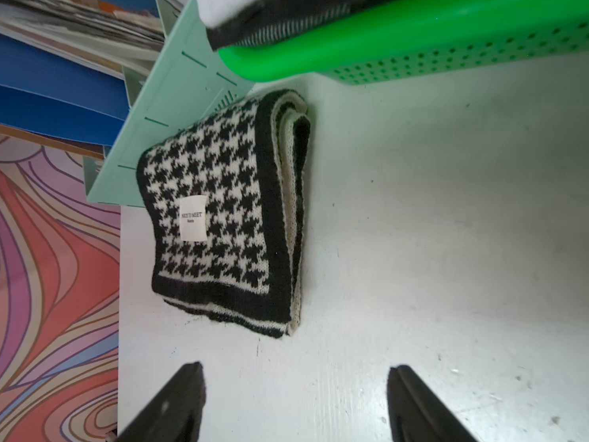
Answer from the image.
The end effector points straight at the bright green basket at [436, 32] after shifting 4.5 cm right and 10.4 cm up.
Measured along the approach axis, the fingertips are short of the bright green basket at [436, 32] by 4.8 cm.
